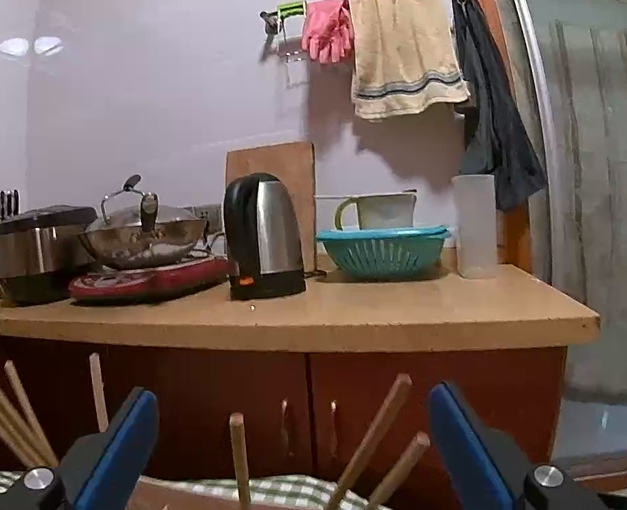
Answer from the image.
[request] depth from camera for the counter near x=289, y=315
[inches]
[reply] Looks like 24.1 inches.
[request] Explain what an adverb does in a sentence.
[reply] An adverb modifies a verb, an adjective or another adverb.
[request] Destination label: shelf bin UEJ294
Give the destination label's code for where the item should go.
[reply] UEJ294
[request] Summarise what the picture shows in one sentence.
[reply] A kitchen counter holds a kettle, a lidded pan on a red base, a cutting board, a turquoise basket and other containers, with cloths and a pink glove hanging above and blue gripper fingers and wooden sticks in the foreground.
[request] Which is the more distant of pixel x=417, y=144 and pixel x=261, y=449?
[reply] Pixel x=417, y=144 is farther.
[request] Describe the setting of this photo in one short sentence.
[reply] It is a kitchen with a light wood-coloured countertop above dark reddish-brown cabinets.
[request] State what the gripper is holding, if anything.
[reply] Nothing, it appears empty.
